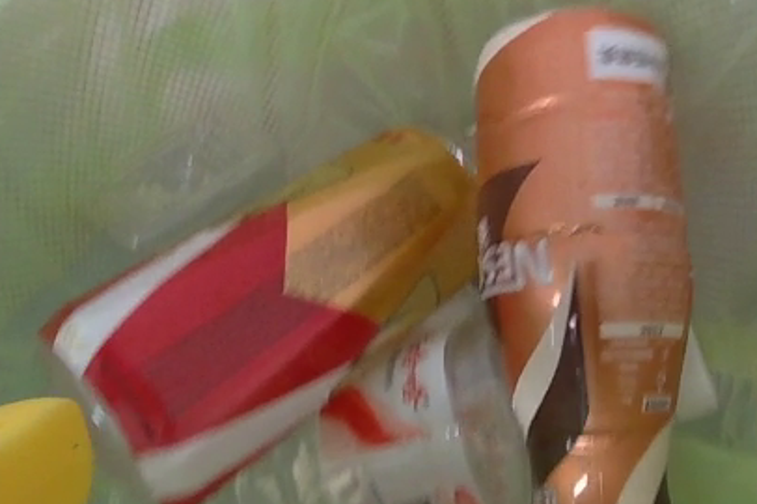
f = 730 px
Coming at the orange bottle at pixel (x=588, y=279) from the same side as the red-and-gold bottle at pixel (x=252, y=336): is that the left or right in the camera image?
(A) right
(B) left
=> B
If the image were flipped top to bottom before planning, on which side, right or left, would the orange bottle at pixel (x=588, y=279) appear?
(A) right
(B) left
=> A
